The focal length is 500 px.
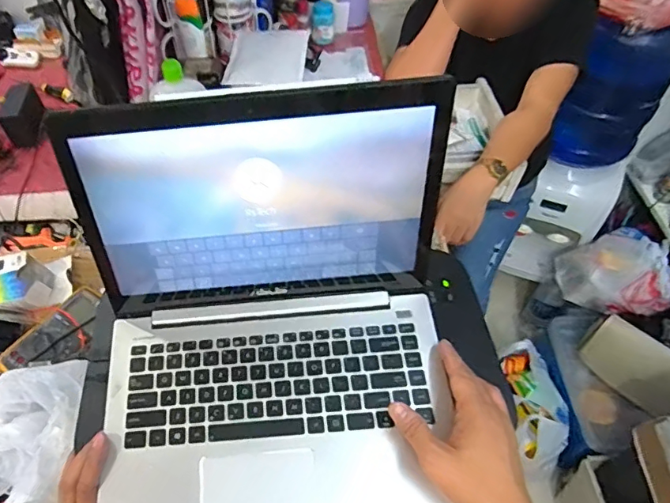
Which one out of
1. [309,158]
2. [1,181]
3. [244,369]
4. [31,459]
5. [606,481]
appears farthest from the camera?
[606,481]

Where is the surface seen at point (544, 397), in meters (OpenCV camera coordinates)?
(0.526, 0.379, 1.330)

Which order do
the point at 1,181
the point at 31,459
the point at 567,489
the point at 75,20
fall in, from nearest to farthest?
the point at 31,459, the point at 75,20, the point at 1,181, the point at 567,489

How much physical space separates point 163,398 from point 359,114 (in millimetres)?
322

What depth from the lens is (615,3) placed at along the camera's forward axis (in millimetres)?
1244

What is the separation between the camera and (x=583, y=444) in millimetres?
1317

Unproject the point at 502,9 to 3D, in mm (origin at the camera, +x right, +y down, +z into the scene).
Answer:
(298, -441, 1000)

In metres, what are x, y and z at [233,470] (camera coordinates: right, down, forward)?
(-0.096, 0.204, 0.439)

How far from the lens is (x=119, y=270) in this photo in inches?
18.83

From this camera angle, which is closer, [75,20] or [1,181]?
[75,20]

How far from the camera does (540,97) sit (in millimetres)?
979

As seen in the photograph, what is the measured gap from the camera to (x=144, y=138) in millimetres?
413

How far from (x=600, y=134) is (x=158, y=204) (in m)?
1.236

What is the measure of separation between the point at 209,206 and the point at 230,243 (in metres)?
0.043

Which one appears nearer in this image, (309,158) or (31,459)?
(309,158)

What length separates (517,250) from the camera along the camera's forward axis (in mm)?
1652

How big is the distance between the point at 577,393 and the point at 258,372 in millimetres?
1167

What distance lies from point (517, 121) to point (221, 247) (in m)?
0.697

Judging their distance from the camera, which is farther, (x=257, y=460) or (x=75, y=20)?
(x=75, y=20)

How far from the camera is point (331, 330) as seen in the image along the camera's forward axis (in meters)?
0.518

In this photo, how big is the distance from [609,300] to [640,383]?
8.91 inches

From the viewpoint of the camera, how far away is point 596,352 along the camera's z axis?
53.44 inches

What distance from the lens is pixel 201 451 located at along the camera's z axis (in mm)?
447
